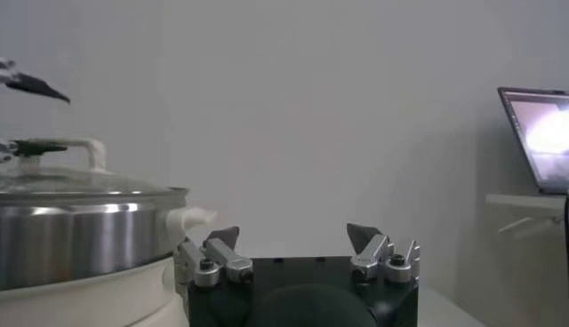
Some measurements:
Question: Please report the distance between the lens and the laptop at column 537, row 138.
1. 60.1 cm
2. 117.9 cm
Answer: 1. 60.1 cm

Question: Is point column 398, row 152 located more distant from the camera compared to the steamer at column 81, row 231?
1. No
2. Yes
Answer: 2. Yes

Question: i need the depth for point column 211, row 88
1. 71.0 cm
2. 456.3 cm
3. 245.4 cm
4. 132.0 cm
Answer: 1. 71.0 cm

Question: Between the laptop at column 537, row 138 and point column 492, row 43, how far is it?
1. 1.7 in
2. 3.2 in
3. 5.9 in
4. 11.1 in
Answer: 4. 11.1 in

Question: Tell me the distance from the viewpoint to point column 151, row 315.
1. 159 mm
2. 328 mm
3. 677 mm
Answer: 2. 328 mm

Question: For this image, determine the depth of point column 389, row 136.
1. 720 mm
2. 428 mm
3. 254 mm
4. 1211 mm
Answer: 1. 720 mm

